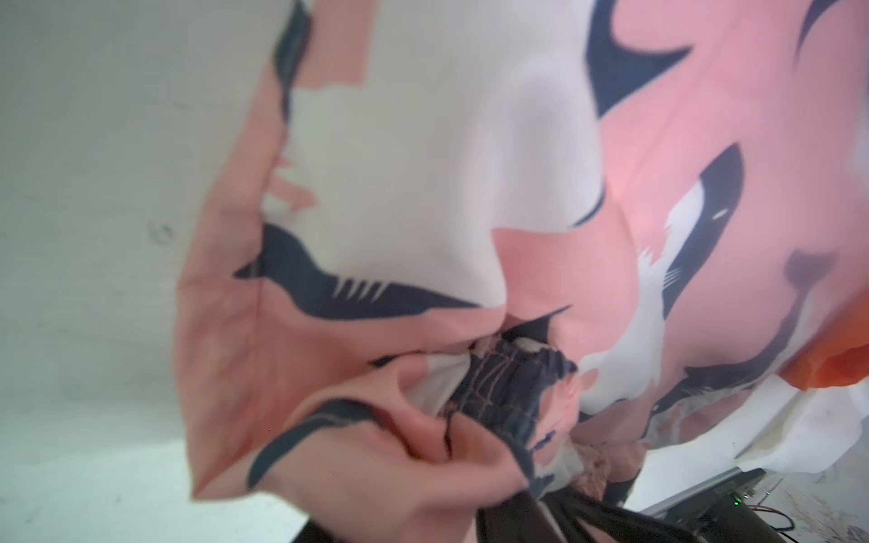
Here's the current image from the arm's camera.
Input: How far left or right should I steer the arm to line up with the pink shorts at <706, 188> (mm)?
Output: Right: 93 mm
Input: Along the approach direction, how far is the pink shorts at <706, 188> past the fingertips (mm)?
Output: Approx. 41 mm
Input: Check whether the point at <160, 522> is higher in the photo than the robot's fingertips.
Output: No
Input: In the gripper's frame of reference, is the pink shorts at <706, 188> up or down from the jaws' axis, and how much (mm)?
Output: Up: 64 mm
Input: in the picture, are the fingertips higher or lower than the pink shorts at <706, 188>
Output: Lower
